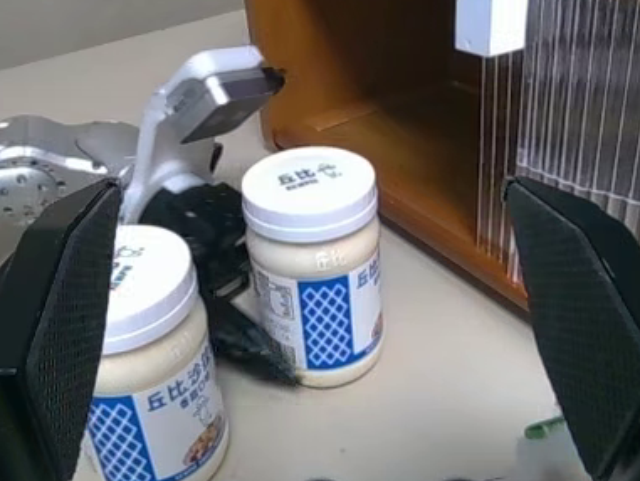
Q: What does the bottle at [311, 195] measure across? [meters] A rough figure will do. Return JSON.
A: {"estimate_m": 0.05}
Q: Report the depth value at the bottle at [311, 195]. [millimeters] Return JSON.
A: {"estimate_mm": 259}
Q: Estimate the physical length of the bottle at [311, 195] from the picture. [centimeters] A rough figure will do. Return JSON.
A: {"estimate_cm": 10}
